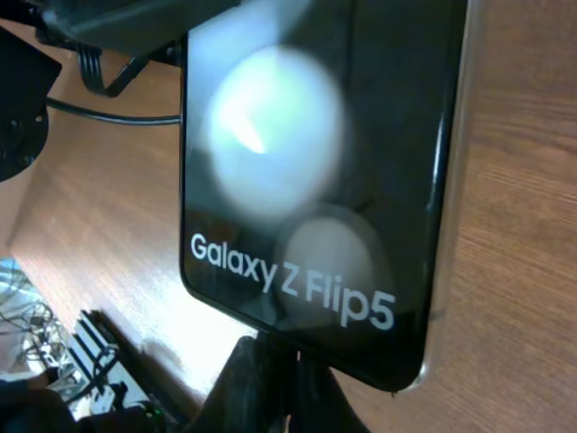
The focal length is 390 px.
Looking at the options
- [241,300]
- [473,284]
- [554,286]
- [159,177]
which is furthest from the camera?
[159,177]

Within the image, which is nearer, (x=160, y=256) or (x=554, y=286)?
(x=554, y=286)

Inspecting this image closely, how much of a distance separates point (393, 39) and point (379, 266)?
3.8 centimetres

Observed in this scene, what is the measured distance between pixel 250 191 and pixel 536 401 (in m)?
0.235

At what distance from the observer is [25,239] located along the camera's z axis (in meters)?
0.690

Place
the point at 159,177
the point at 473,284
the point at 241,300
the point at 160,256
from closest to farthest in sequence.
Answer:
1. the point at 241,300
2. the point at 473,284
3. the point at 160,256
4. the point at 159,177

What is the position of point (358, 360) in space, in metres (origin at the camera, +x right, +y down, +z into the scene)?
(0.013, 0.027, 0.073)

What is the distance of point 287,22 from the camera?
7.6cm

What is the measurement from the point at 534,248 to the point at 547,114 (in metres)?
0.088

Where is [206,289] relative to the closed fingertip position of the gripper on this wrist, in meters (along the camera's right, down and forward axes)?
(-0.020, -0.016, 0.004)

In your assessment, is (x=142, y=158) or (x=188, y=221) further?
(x=142, y=158)

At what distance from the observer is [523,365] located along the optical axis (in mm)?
233

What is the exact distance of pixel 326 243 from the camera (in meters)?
0.076

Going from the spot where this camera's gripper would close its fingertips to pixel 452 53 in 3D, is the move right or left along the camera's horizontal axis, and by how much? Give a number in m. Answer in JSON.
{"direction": "right", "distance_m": 0.026}

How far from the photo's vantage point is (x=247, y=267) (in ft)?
0.294

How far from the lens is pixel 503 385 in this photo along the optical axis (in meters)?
0.237

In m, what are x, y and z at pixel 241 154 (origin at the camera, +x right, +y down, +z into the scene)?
(-0.011, -0.014, 0.087)

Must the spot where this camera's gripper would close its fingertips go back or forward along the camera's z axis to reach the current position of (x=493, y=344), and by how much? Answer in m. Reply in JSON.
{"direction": "forward", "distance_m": 0.149}

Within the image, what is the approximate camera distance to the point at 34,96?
0.161m

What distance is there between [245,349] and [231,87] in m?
0.057

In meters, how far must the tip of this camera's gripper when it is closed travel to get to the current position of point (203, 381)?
0.320

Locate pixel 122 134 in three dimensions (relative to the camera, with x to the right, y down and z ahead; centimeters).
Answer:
(-24.1, -11.9, 56.2)

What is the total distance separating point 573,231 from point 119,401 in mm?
422

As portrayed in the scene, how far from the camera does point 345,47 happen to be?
0.226 ft

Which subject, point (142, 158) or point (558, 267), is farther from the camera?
point (142, 158)

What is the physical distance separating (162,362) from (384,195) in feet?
1.355

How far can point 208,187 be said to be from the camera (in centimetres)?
9.4
